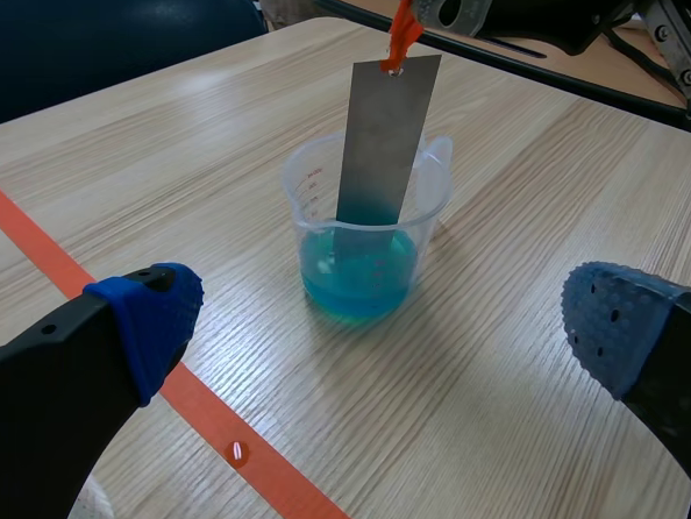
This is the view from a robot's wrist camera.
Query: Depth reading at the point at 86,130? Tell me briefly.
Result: I'd say 0.438 metres.
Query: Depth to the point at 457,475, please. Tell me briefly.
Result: The camera is 0.224 metres from the point at 457,475.
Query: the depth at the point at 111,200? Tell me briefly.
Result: Its depth is about 0.364 metres.
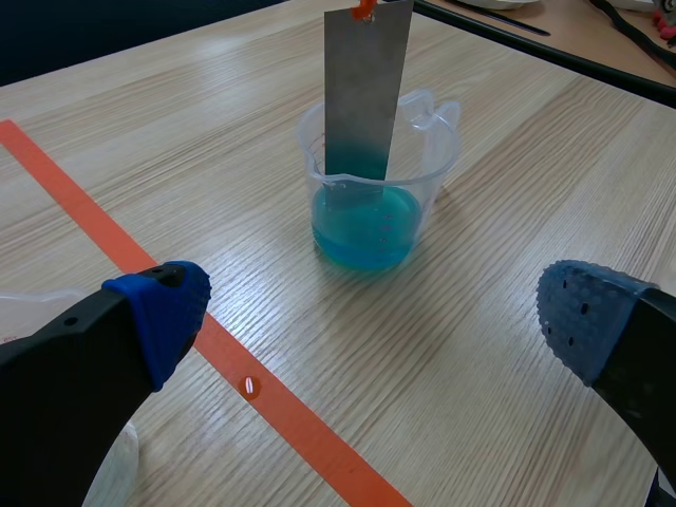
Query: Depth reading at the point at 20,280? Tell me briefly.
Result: I'd say 0.261 metres.
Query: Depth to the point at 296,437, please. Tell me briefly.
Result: The camera is 0.211 metres from the point at 296,437.
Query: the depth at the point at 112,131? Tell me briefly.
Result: Its depth is about 0.369 metres.
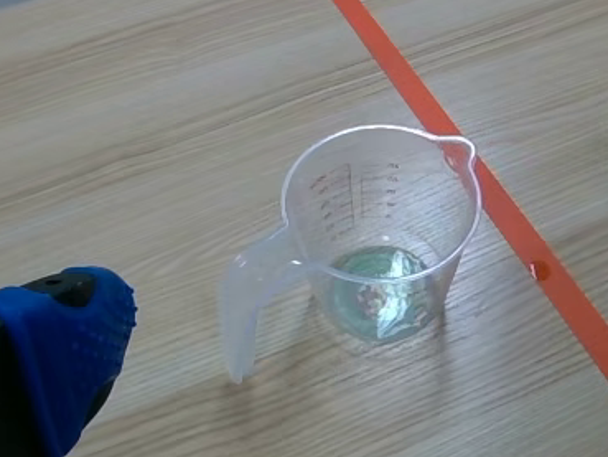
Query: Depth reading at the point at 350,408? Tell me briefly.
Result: I'd say 0.334 metres.
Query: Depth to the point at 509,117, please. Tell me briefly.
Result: The camera is 0.445 metres from the point at 509,117.
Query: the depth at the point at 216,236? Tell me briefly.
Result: Its depth is about 0.407 metres.
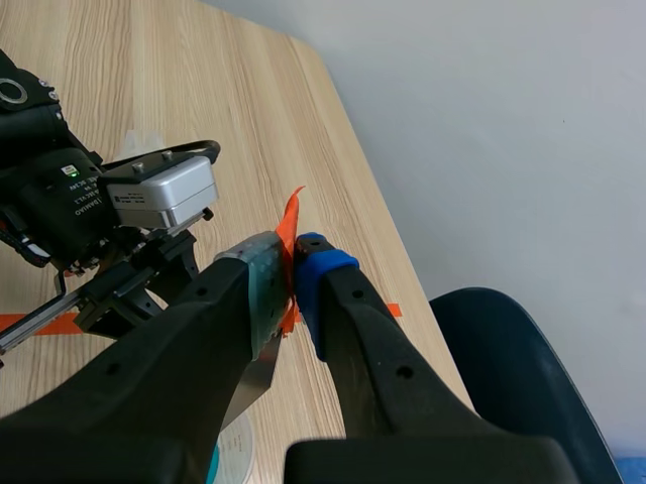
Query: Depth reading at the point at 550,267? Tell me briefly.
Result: I'd say 1.089 metres.
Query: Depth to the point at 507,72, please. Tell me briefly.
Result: The camera is 0.815 metres from the point at 507,72.
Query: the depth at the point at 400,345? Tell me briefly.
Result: Its depth is about 0.073 metres.
